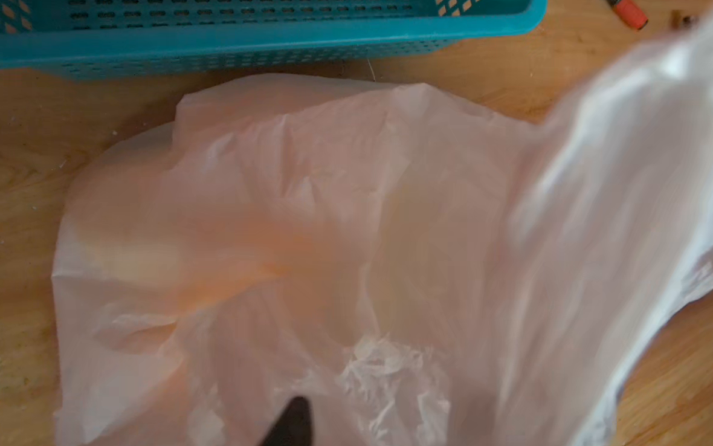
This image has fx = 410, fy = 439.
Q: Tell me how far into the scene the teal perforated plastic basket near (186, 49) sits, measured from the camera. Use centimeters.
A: 19.6 cm.
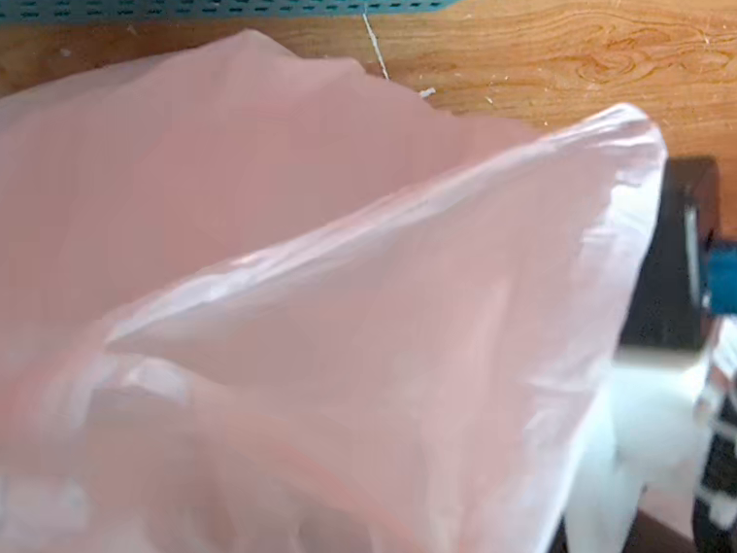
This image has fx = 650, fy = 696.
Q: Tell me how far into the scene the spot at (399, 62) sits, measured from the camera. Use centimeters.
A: 33.0 cm.
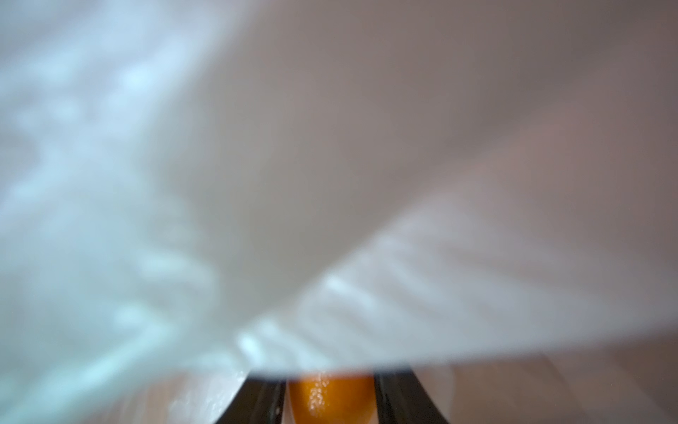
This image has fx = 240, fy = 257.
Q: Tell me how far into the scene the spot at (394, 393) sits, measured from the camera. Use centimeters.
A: 6.4 cm.
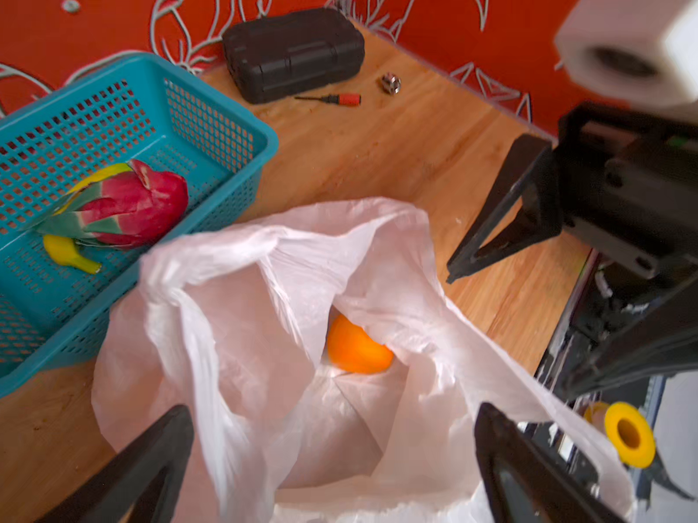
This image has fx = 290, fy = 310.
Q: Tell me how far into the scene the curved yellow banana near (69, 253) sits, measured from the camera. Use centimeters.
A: 32.7 cm.
